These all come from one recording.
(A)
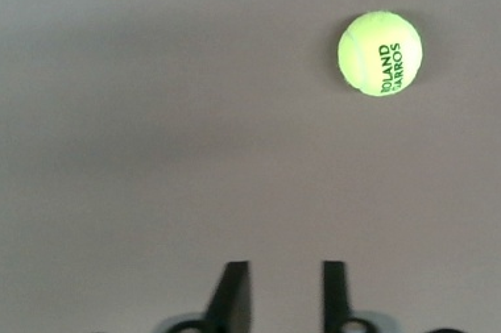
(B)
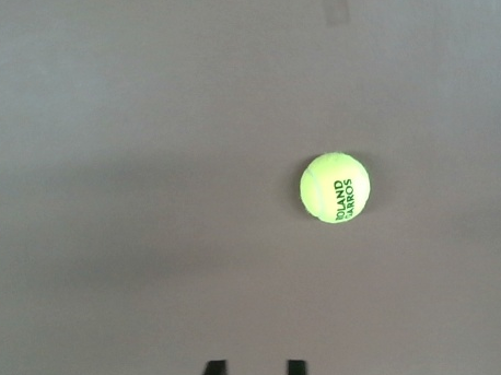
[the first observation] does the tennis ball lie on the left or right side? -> right
